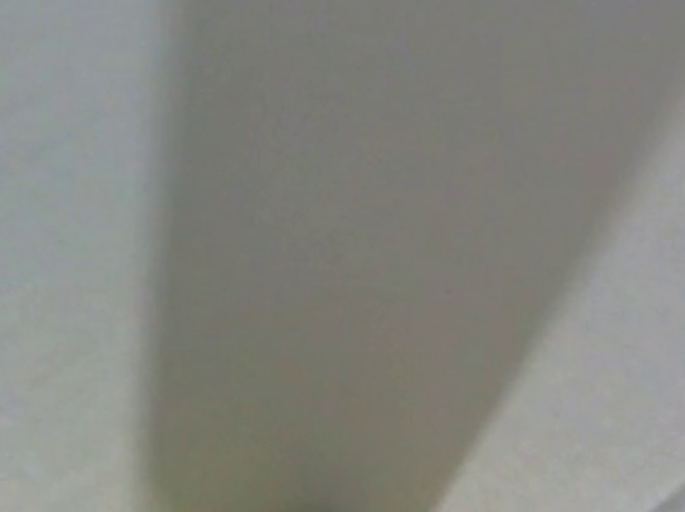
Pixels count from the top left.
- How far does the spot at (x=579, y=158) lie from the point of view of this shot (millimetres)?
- About 98 mm.
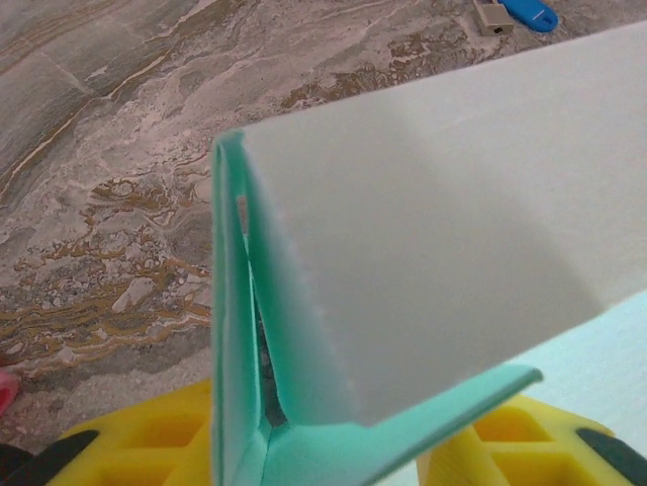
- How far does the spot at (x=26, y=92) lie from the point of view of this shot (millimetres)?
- About 179 mm.
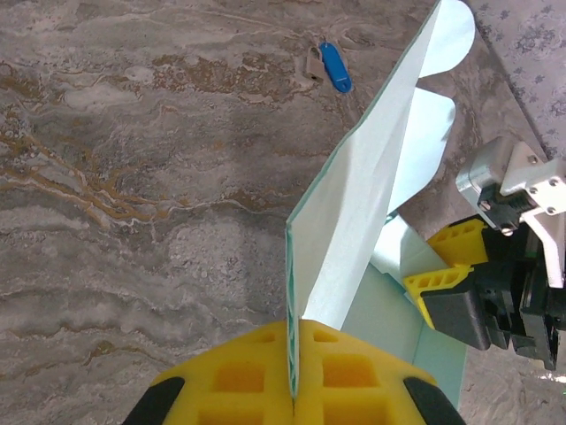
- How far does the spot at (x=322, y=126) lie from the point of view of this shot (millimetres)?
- About 295 mm.
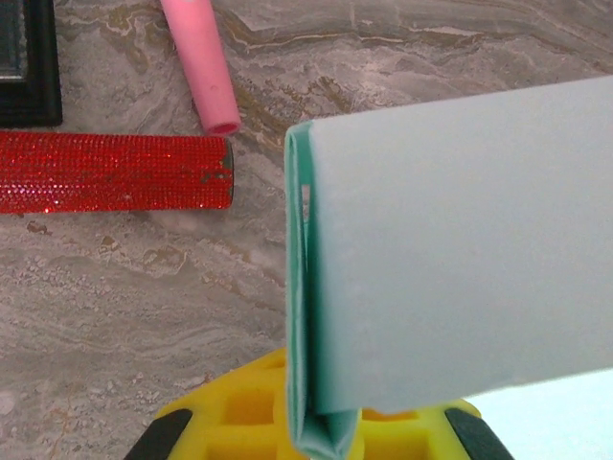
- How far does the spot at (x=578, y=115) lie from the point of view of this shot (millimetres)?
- About 60 mm.
